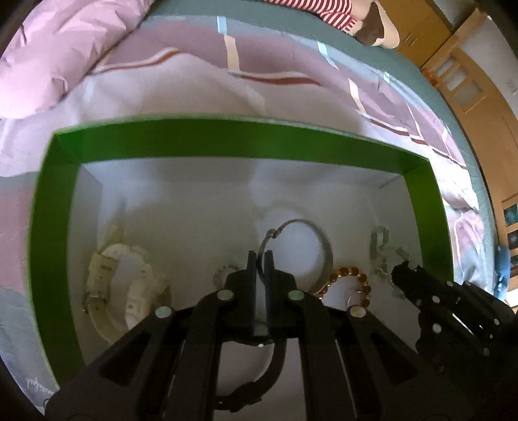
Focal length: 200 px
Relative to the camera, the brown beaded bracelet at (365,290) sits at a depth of 14.8 cm.
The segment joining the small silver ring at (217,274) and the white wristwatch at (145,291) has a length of 5.4 cm.
